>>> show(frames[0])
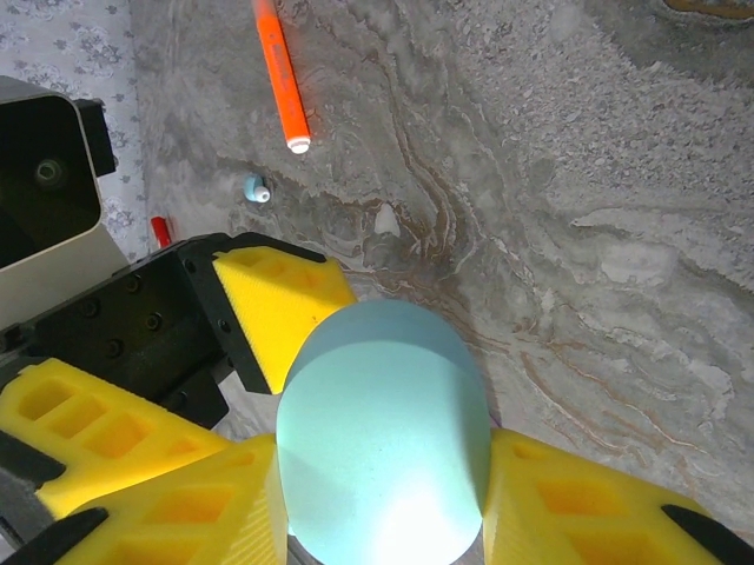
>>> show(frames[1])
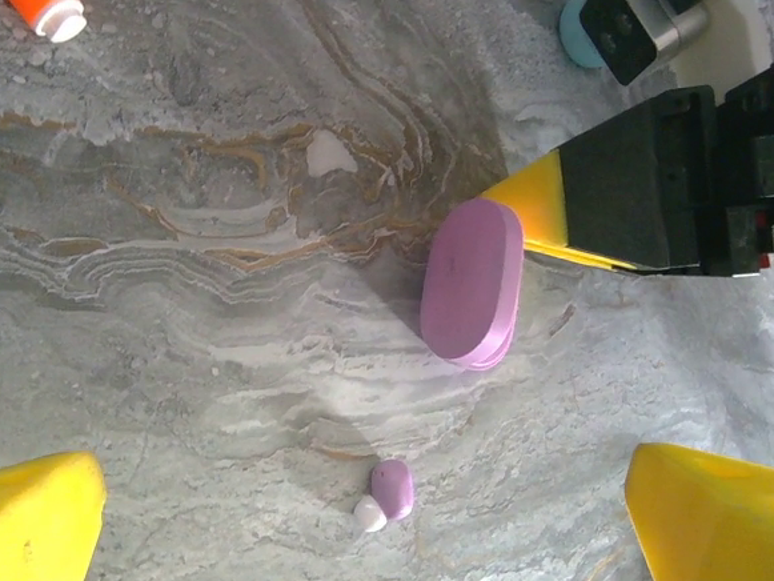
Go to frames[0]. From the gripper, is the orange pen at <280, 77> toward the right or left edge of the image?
left
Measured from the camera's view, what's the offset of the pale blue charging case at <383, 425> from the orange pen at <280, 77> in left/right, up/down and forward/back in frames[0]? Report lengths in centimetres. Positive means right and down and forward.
(+6.6, +16.3, -22.7)
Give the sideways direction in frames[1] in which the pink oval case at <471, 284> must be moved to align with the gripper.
left
